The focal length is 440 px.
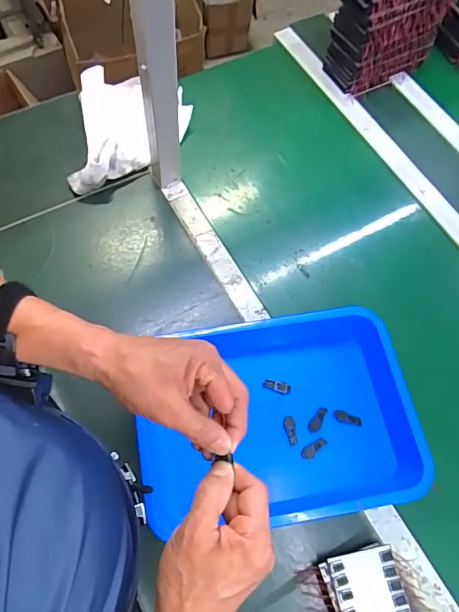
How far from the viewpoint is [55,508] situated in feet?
0.961

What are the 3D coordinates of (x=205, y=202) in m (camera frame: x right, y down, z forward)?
(-0.043, -0.180, 0.780)

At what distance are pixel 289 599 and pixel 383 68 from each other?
3.080 feet

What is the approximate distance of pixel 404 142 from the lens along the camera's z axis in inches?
35.93

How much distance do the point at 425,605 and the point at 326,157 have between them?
2.305 ft

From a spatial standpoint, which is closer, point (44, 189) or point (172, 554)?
point (172, 554)

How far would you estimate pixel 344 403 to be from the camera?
63.4 cm

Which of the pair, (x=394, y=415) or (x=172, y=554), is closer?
(x=172, y=554)

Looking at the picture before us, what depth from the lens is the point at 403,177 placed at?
0.821 metres

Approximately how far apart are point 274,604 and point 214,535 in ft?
0.949

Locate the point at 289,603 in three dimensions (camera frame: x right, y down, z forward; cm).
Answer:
(7.3, 36.3, 53.4)

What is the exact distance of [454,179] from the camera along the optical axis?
35.25 inches

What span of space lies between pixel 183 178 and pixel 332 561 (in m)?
0.628

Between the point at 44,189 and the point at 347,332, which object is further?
the point at 44,189

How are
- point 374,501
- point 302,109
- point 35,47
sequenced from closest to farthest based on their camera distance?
point 374,501 < point 302,109 < point 35,47

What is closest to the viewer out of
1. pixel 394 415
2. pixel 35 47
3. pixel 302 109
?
pixel 394 415

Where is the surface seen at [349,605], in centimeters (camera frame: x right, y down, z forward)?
(14.0, 34.8, 51.1)

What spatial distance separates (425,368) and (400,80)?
1.916 ft

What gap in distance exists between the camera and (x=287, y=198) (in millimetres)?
790

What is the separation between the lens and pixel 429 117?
0.905m

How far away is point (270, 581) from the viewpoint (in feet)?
1.782

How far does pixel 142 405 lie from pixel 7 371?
0.122 meters

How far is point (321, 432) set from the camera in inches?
24.29
